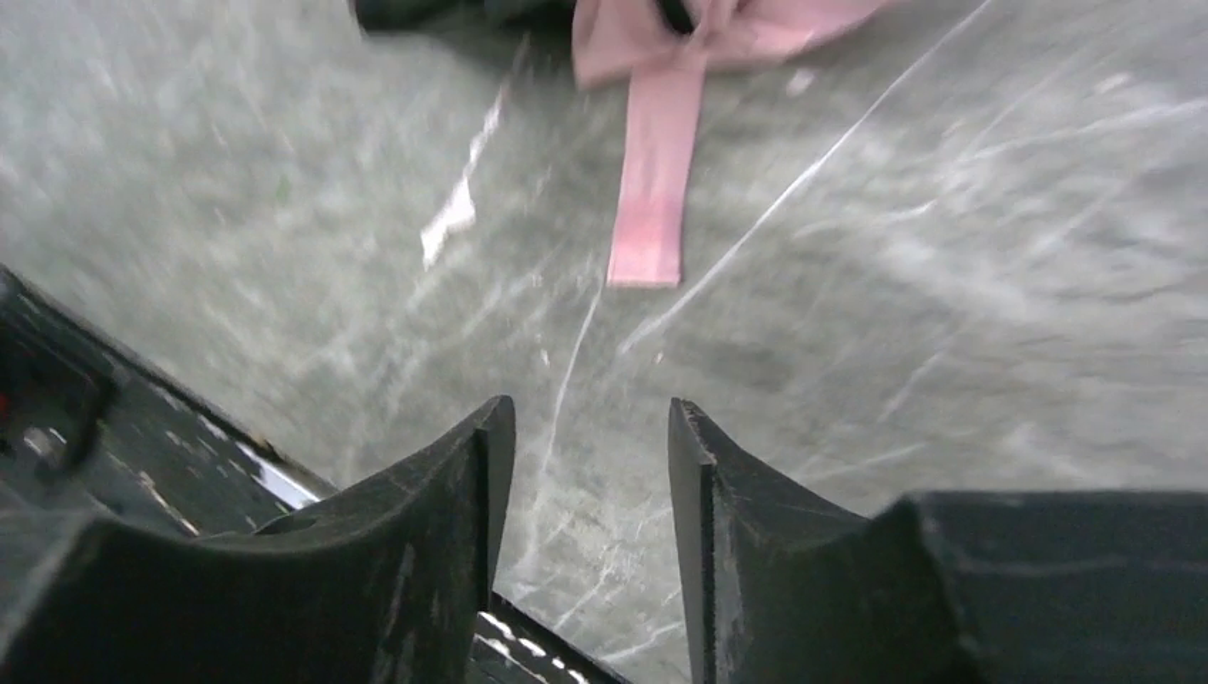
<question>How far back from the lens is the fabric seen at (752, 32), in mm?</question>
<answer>I'd say 204 millimeters.</answer>
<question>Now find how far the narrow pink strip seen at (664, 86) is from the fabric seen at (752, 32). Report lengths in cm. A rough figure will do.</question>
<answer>Just about 5 centimeters.</answer>
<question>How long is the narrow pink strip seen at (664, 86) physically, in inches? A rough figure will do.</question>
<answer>It's 4 inches long.</answer>
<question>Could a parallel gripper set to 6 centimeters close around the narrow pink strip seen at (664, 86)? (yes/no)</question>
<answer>yes</answer>
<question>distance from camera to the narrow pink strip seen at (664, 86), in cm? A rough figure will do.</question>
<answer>Roughly 24 centimeters.</answer>
